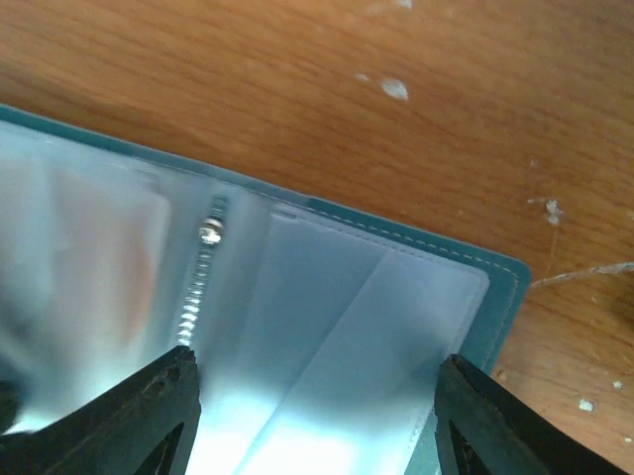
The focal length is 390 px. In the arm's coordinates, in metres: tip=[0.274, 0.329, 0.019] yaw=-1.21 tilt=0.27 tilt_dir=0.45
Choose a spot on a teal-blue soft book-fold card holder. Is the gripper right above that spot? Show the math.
Teal-blue soft book-fold card holder: pixel (320, 311)
Where the gripper would land: (322, 361)
Error right in the picture ≈ 0.000 m
Error up in the picture ≈ 0.013 m
Picture right, in the arm's axes = (cos(yaw), sin(yaw)) = (cos(-1.21), sin(-1.21)) = (0.353, -0.936)
Picture up, in the arm's axes = (-sin(yaw), cos(yaw)) = (0.936, 0.353)
Move = error right · picture right + error up · picture up = 0.000 · (0.353, -0.936) + 0.013 · (0.936, 0.353) = (0.012, 0.005) m
Goal = tip + move = (0.274, 0.329) + (0.012, 0.005) = (0.286, 0.334) m
Distance to move = √(0.012² + 0.005²) = 0.013 m
Lined up (within 0.02 m)? 0.013 < 0.02, so yes
